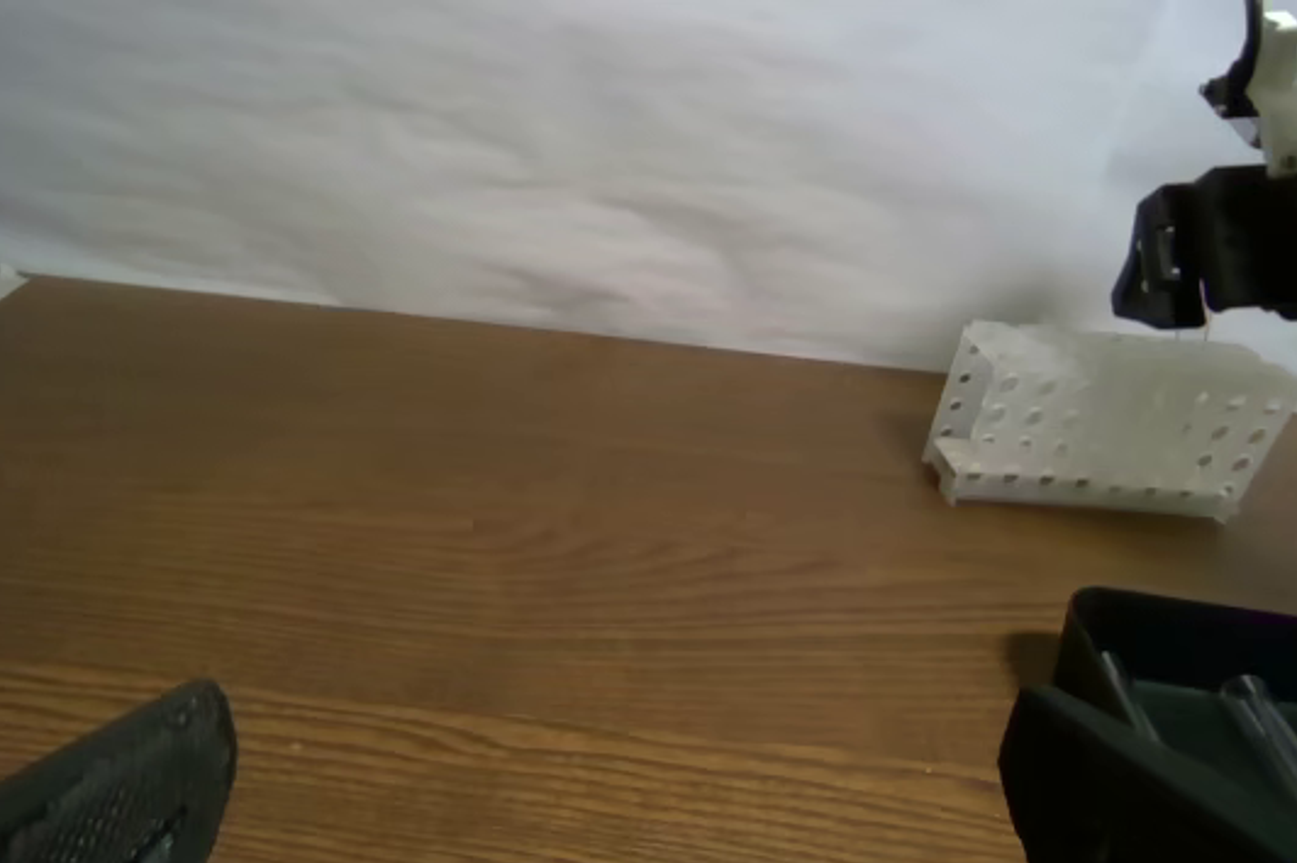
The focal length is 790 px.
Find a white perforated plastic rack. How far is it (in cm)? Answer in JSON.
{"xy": [1093, 418], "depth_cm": 44.2}
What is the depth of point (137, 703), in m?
0.30
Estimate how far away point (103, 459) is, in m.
0.43
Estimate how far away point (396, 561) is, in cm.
37.7
